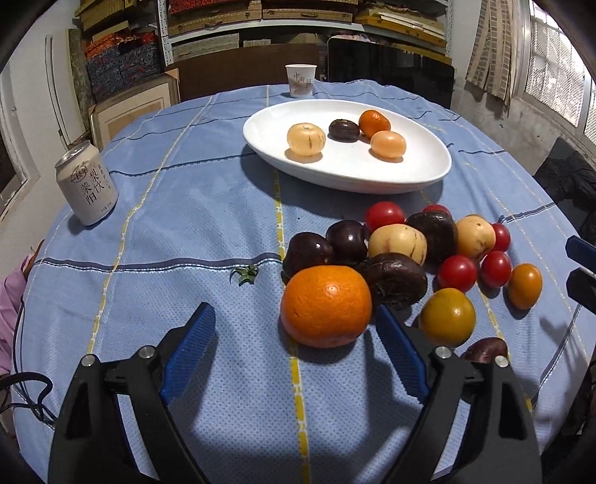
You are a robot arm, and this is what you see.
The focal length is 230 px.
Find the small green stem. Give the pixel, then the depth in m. (x=245, y=273), 0.155 meters
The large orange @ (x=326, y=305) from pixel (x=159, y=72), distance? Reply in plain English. About 1.558 meters, straight-line.
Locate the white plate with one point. (x=421, y=171)
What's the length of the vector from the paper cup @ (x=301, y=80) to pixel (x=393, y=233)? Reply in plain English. They're about 0.470 meters apart.
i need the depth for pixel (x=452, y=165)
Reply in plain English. Looks like 0.256 meters.
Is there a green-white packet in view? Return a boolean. False
